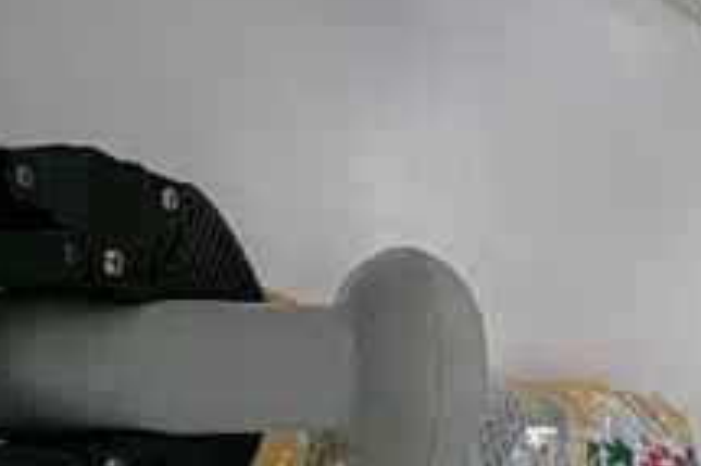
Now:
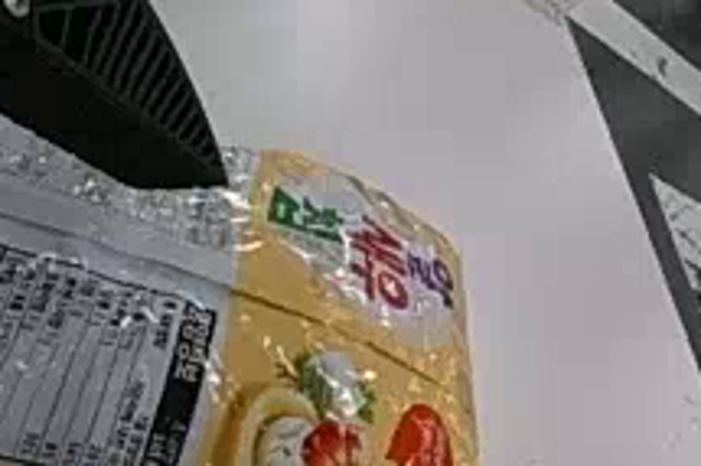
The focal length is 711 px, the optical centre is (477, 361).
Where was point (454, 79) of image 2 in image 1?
[631, 147]
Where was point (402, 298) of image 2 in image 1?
out of view
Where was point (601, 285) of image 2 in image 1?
out of view
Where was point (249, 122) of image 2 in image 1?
[500, 282]
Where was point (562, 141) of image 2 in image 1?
out of view
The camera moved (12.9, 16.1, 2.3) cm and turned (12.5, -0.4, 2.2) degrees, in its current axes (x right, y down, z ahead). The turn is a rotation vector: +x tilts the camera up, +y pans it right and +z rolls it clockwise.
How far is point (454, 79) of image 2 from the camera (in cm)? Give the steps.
Same point in image 1: (631, 147)
Lens distortion: small
Without the rotation = (631, 147) rotated by (-12.5, 0.4, -2.2) degrees = (625, 302)
Parallax in y = 302 - 79 = 223 px
Pixels from centre = 302 - 361 = -59 px
Depth = (focal length * move down - pixels from centre * move ahead) / parallax = (711 * 16.1 - (-59) * 2.3) / 223 = (11447.1 - (-135.7)) / 223 = 11582.8 / 223 = 51.9 cm
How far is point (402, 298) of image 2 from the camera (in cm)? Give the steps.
Same point in image 1: out of view, so can't triangulate
Depth ≈ 27.6 cm
